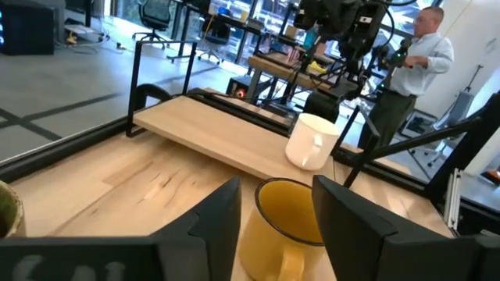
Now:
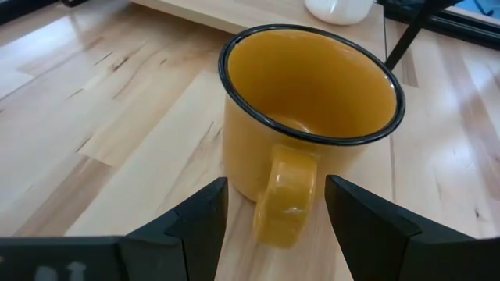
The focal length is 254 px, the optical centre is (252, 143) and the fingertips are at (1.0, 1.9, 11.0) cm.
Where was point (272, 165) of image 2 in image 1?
[282, 257]
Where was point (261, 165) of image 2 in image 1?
[271, 258]
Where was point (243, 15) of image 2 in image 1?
[245, 157]
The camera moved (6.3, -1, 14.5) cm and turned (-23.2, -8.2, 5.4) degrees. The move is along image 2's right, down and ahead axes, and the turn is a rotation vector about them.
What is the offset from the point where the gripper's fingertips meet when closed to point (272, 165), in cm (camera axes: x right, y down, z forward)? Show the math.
In image 1: (282, 257)
Lens distortion: small
With the camera's turn undone = (282, 257) rotated by (23.2, 8.2, -5.4) degrees = (321, 144)
Parallax in x = 321 - 272 = 49 px
Pixels from centre = 321 - 252 = 69 px
Depth = (focal length · move right - pixels from centre · move ahead) / parallax = (254 · 6.3 - 69 · 14.5) / 49 = (1600.2 - 1000.5) / 49 = 599.7 / 49 = 12.2 cm
Right of the camera = (x - centre x) · depth / focal length = (272 - 252) · 12.2 / 254 = 1.0 cm
Down from the camera = (y - centre y) · depth / focal length = (165 - 143) · 12.2 / 254 = 1.1 cm
Offset = (right, down, depth) - fingertips = (1.0, 1.1, 12.2) - (1.0, 1.9, 11.0) = (0.0, -0.8, 1.2) cm
Between the fingers? maybe
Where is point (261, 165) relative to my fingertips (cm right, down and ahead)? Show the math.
In image 1: (271, 258)
Lens distortion: small
With the camera's turn undone = (271, 258) rotated by (23.2, 8.2, -5.4) degrees = (311, 146)
Parallax in x = 311 - 261 = 50 px
Pixels from centre = 311 - 252 = 59 px
Depth = (focal length · move right - pixels from centre · move ahead) / parallax = (254 · 6.3 - 59 · 14.5) / 50 = (1600.2 - 855.5) / 50 = 744.7 / 50 = 14.9 cm
Right of the camera = (x - centre x) · depth / focal length = (261 - 252) · 14.9 / 254 = 0.5 cm
Down from the camera = (y - centre y) · depth / focal length = (165 - 143) · 14.9 / 254 = 1.3 cm
Offset = (right, down, depth) - fingertips = (0.5, 1.3, 14.9) - (1.0, 1.9, 11.0) = (-0.5, -0.6, 3.9) cm
Between the fingers? no
